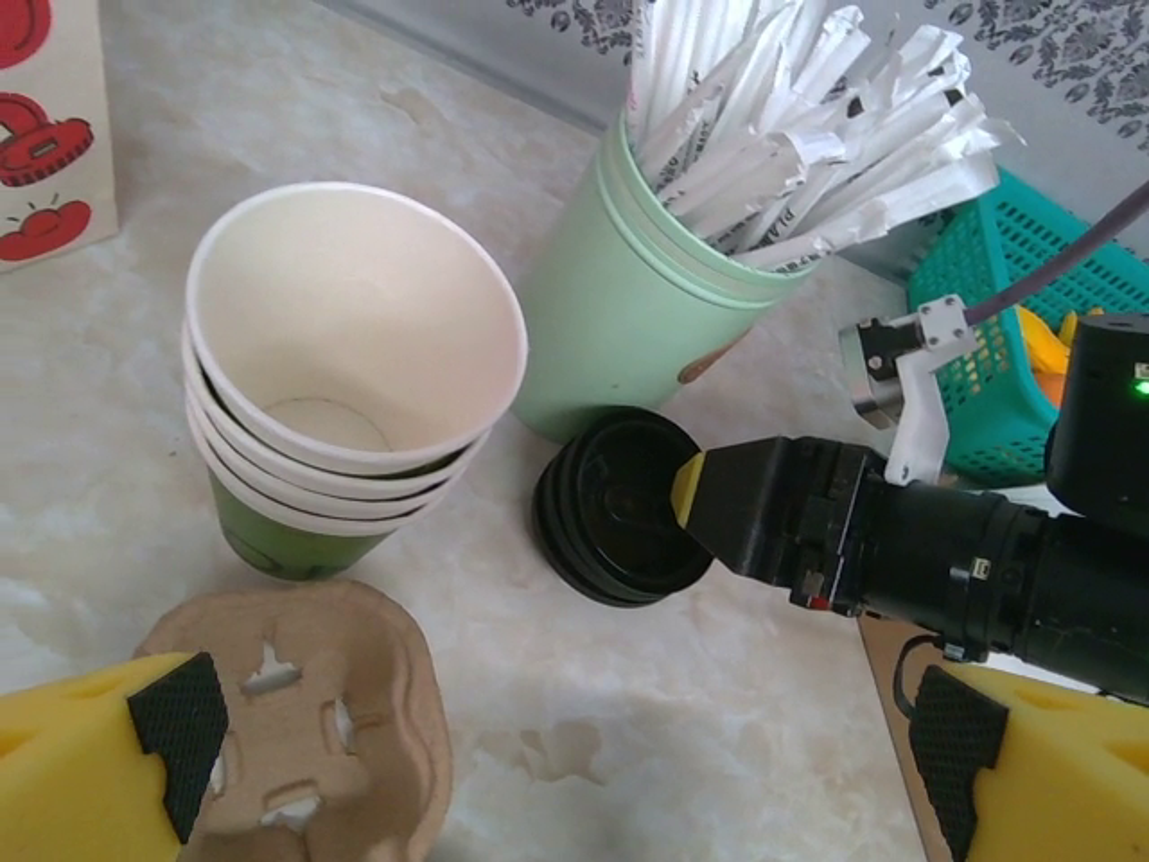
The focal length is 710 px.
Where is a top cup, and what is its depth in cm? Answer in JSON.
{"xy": [356, 327], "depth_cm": 24.6}
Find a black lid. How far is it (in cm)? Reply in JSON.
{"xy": [613, 537], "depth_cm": 33.4}
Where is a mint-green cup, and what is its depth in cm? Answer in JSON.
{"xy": [632, 304], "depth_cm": 29.7}
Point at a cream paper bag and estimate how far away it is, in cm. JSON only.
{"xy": [58, 189], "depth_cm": 28.6}
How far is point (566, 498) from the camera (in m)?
0.333
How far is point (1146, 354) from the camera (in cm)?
20.0
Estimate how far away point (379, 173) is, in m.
0.421
